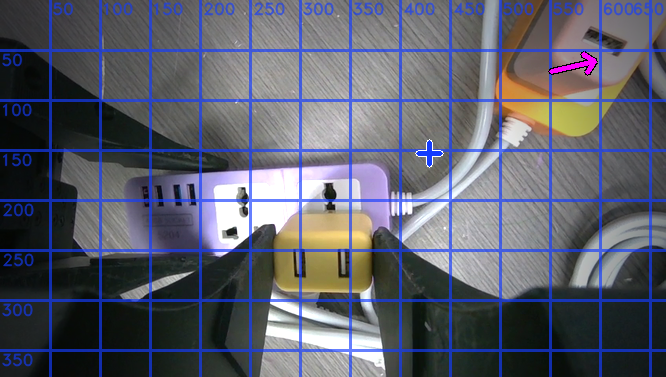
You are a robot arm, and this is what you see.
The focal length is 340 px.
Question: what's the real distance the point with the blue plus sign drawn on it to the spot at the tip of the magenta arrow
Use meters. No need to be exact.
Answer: 0.09 metres.

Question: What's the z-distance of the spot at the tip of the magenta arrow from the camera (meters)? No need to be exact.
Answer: 0.11 metres.

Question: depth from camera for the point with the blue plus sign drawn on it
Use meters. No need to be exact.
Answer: 0.20 metres.

